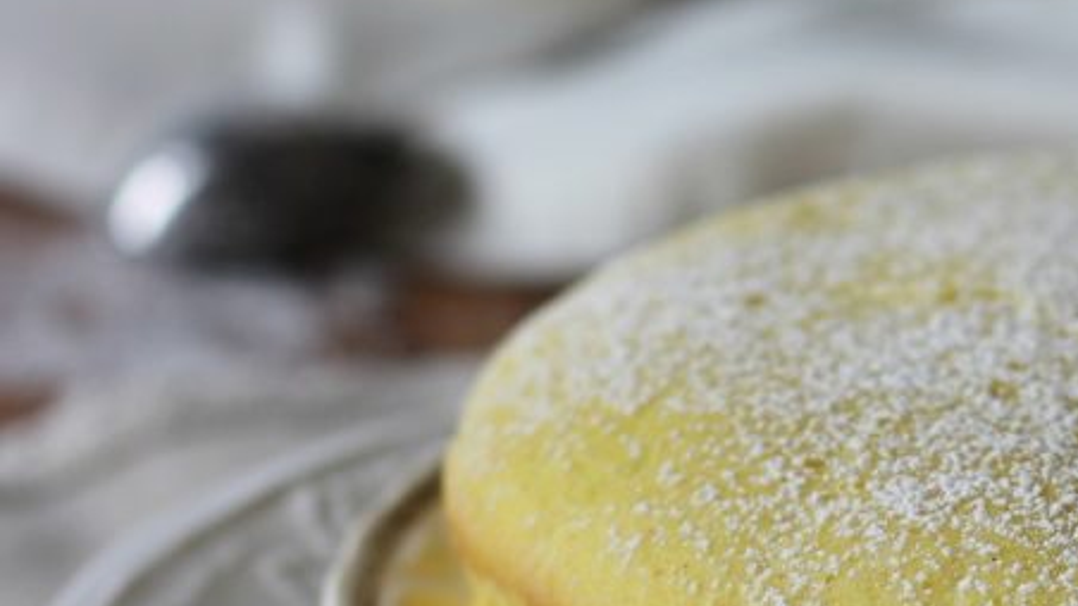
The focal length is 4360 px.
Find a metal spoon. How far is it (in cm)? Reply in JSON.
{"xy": [282, 192], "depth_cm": 79.1}
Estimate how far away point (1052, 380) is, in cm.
54.1
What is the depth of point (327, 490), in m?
0.622
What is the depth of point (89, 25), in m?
0.856
